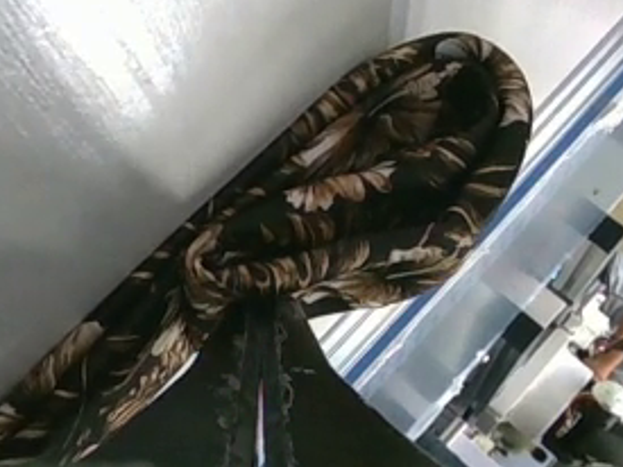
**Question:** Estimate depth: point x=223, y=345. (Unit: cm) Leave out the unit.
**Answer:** 12.0

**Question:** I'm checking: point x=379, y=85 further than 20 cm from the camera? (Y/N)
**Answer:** N

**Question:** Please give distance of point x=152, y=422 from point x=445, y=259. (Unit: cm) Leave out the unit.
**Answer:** 5.3

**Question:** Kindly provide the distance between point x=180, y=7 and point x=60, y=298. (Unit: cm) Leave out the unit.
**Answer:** 4.6

